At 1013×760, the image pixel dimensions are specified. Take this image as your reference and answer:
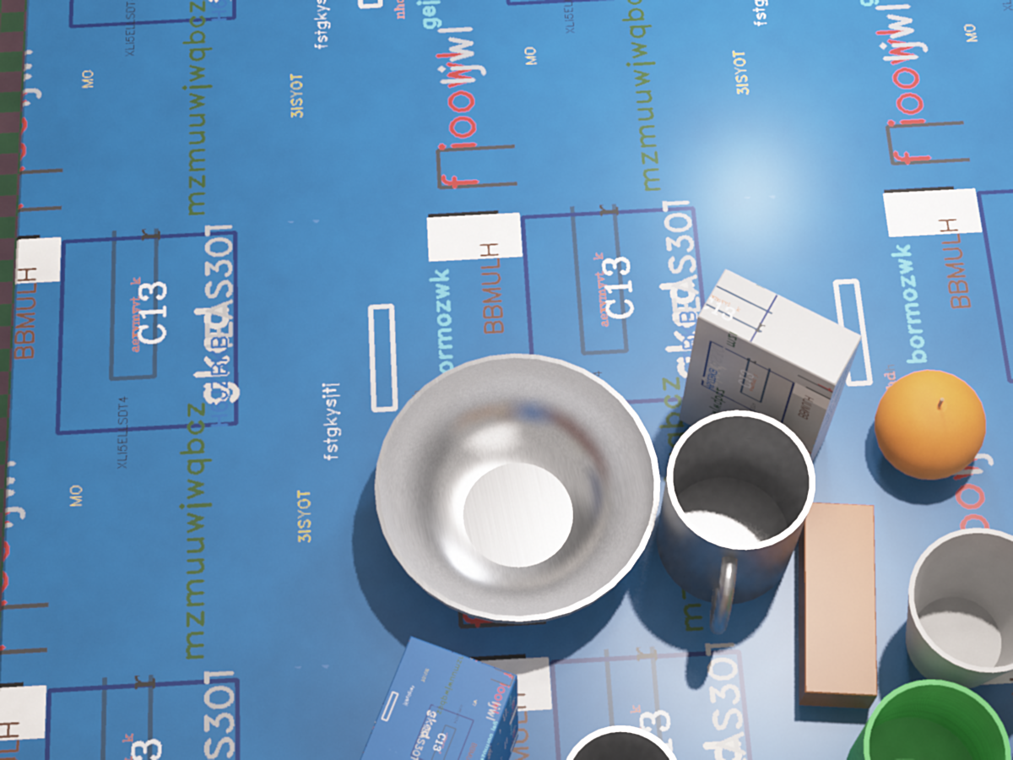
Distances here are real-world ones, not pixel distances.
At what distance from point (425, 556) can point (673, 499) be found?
0.596 feet

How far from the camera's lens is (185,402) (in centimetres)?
142.3

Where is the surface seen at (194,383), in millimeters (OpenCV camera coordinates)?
(-215, 3, 1429)

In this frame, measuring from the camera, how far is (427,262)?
1464 millimetres

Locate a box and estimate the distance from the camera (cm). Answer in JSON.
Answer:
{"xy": [766, 361], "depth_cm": 126.4}

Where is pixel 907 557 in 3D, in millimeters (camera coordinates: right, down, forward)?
(266, 118, 1375)

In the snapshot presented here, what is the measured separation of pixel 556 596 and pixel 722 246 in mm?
291

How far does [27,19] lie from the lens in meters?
1.548

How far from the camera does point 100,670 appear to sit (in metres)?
1.349

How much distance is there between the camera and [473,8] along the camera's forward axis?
1.548 meters

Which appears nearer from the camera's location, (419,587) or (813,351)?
(813,351)

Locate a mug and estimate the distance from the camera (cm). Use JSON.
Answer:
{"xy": [733, 502], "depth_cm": 138.7}

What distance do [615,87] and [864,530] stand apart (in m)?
0.388

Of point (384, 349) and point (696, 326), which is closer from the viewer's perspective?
point (696, 326)

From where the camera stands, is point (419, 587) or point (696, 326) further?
point (419, 587)

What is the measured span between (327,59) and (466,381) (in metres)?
0.303

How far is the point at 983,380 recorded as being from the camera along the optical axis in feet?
4.675

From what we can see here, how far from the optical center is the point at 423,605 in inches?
53.73

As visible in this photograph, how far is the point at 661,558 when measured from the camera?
1.372m
